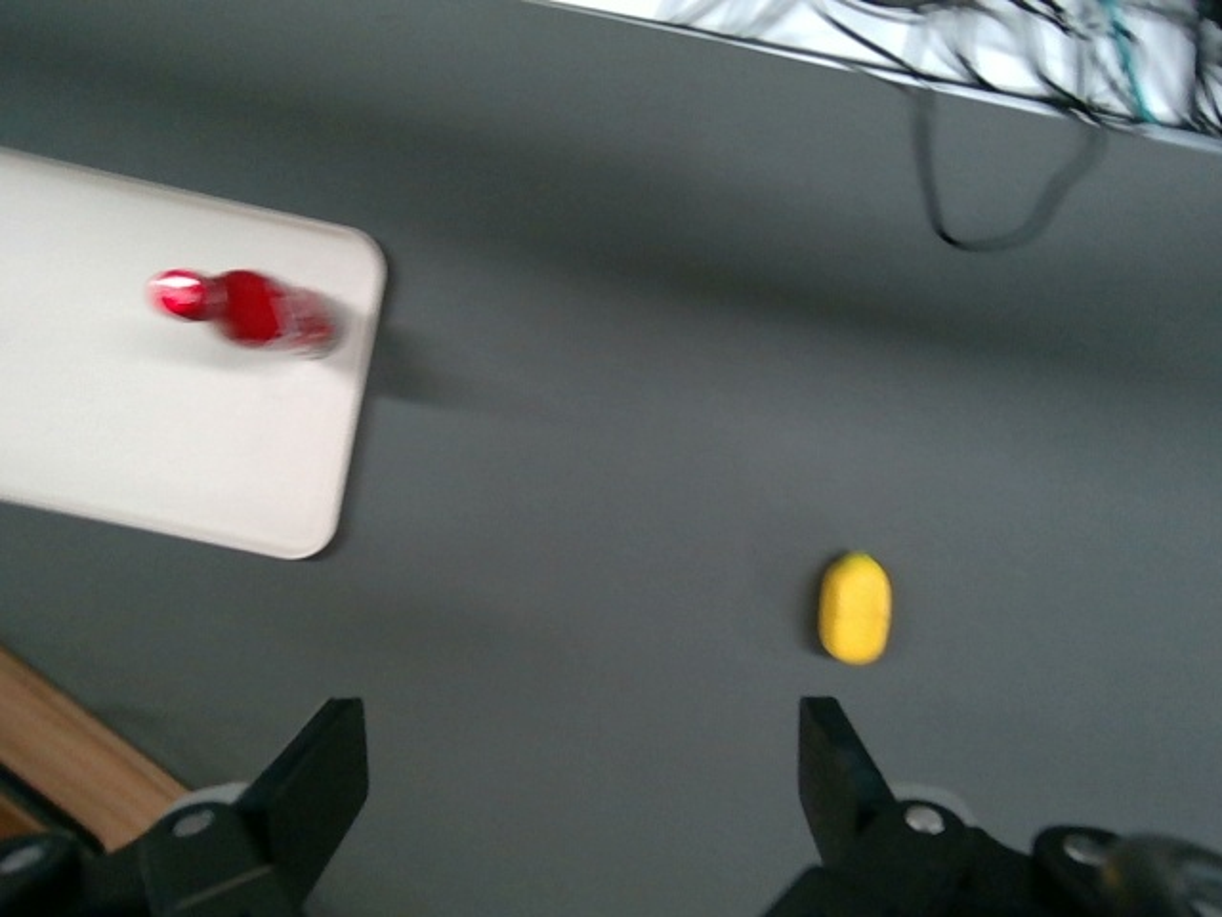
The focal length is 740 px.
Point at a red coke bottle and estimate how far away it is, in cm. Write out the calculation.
Position in the image: (256, 310)
Opposite edges: (233, 338), (255, 273)
Apparent size = √((255 - 233)² + (338 - 273)²) = 69 px
Physical size ≈ 4.4 cm
Depth = focal length × physical size / apparent size = 740 × 4.4 / 69 = 47.2 cm
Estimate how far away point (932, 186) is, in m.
0.59
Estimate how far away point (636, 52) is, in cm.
57.5
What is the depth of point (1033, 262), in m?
0.59
